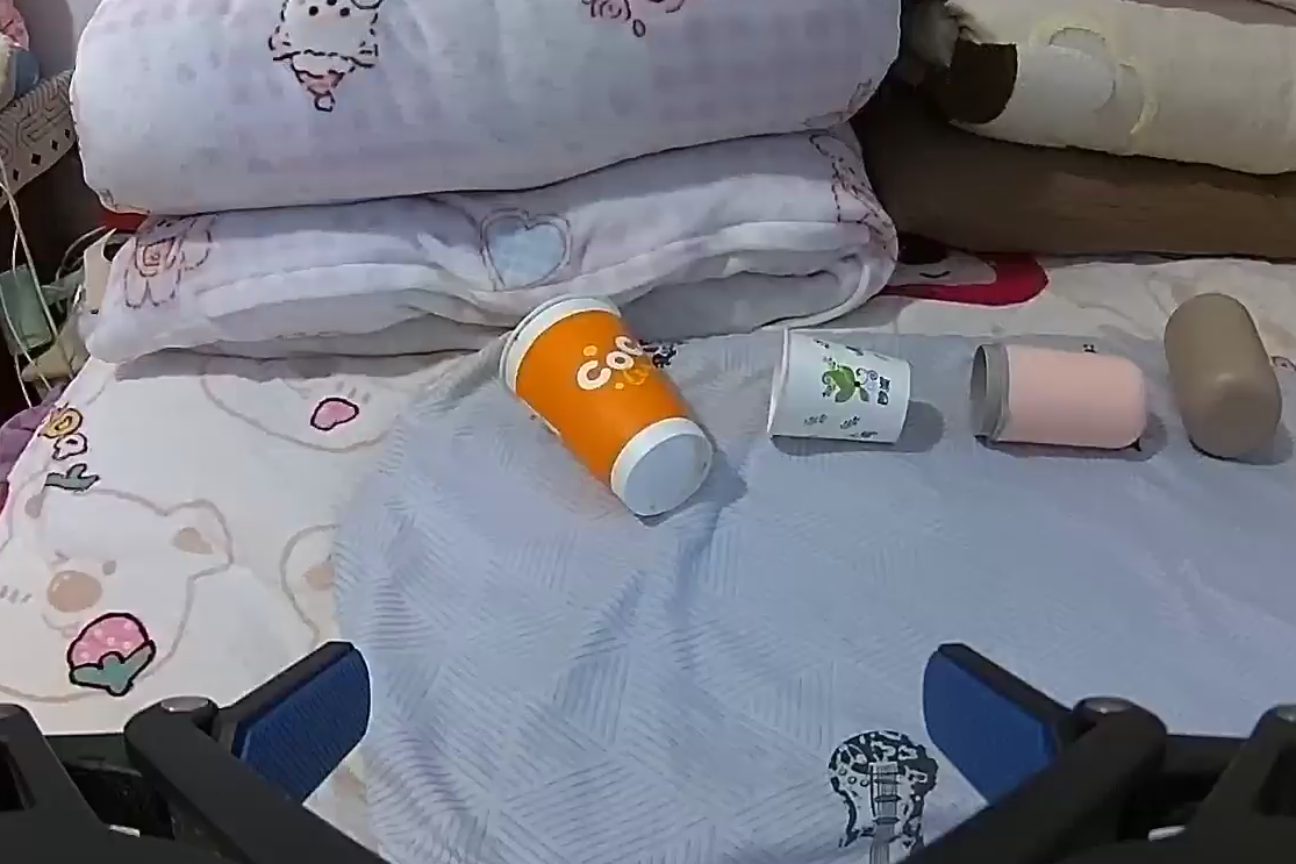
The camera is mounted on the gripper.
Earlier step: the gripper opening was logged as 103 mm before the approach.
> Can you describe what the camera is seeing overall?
Four cup-like or rounded objects lie on their sides or lean in a loose row on a light blue cloth over a cartoon-patterned bedspread. Folded, padded bedding is stacked behind them. Two gripper fingers with blue pads reach in from the bottom corners.
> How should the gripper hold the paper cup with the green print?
Gently, without crushing its sides.
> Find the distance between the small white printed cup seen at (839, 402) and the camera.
Around 19.9 in.
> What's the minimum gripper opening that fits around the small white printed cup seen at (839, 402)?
I'd estimate 2.2 in.
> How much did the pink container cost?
The photo can't tell me what the pink container cost.
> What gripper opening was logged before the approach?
The logged gripper opening was 103 mm.
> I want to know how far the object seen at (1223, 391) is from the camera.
About 18.5 in from the camera.
